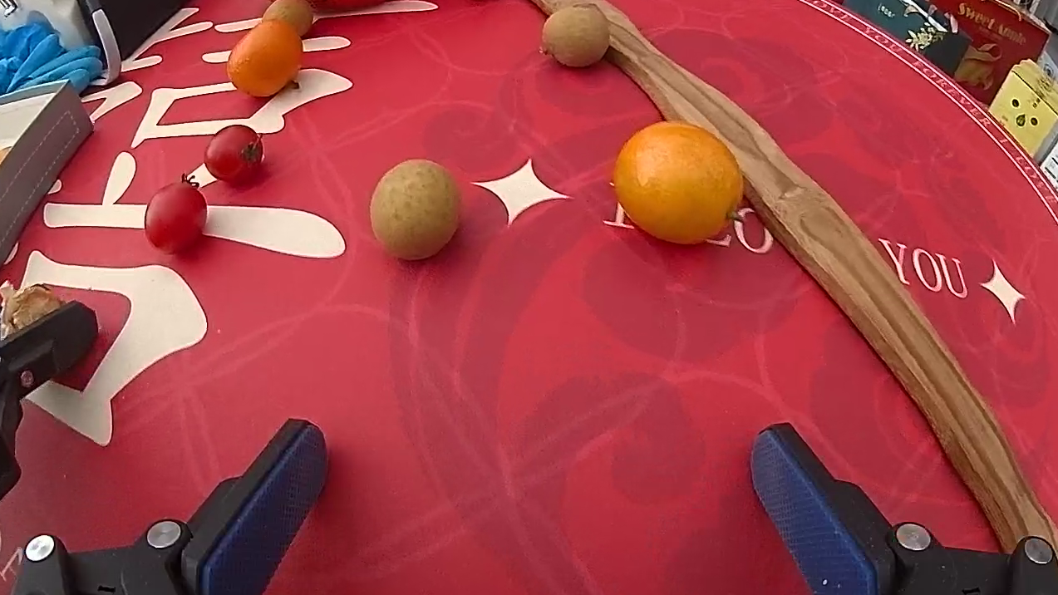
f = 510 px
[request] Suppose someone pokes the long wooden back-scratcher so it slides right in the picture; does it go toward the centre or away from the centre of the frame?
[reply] Away from the centre.
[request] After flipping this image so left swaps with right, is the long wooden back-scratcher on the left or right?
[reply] Left.
